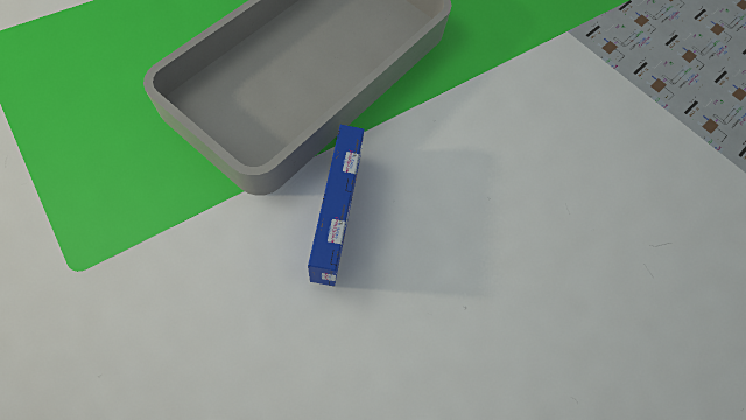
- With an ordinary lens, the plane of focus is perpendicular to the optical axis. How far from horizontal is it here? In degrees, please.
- 24°
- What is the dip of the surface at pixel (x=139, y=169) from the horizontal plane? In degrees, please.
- 0°
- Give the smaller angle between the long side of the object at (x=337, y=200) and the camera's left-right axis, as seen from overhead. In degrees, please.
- 81°
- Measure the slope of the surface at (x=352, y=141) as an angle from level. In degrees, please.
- 0°
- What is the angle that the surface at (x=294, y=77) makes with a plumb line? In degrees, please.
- 90°
